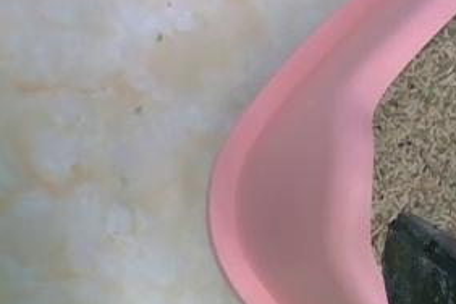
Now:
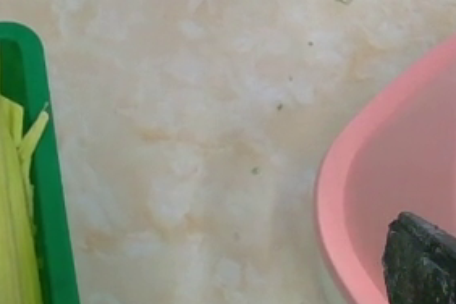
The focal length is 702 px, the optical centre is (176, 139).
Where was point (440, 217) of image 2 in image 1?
[284, 211]
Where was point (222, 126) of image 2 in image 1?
[102, 67]
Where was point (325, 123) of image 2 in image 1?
[207, 50]
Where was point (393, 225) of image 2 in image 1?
on the gripper
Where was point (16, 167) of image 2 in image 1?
out of view
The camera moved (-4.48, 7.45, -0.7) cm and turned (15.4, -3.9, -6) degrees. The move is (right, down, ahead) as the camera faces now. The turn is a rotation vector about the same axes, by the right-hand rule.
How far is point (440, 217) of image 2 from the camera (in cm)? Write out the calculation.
Match in image 1: (284, 211)
Lens distortion: small
Without the rotation = (284, 211) rotated by (-15.4, 3.9, 6) degrees = (324, 429)
Shift in y = 429 − 217 = 212 px
Pixels from centre = 429 − 139 = 290 px
Depth = (focal length × move down − pixels from centre × move ahead) / shift = (702 × 7.45 − 290 × (-0.7)) / 212 = (5229.9 − (-203)) / 212 = 5432.9 / 212 = 25.6 cm
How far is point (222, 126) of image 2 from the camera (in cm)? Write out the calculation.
Match in image 1: (102, 67)
Lens distortion: small
Without the rotation = (102, 67) rotated by (-15.4, 3.9, 6) degrees = (148, 252)
Shift in y = 252 − 126 = 126 px
Pixels from centre = 252 − 139 = 113 px
Depth = (focal length × move down − pixels from centre × move ahead) / shift = (702 × 7.45 − 113 × (-0.7)) / 126 = (5229.9 − (-79.1)) / 126 = 5309 / 126 = 42.1 cm
